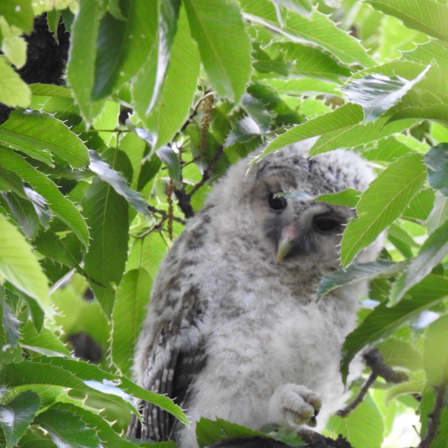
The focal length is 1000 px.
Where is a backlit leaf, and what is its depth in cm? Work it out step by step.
Location: (383, 203)
Edges: (341, 263), (420, 154)
Size in pixels = √((420 - 341)² + (263 - 154)²) = 135 px
Actual size ≈ 9.4 cm
Distance from the camera = focal length × actual size / size in pixels = 1000 × 9.4 / 135 = 69.6 cm
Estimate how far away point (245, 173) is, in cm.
91.8
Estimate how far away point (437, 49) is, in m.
0.72
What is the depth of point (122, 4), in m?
0.52
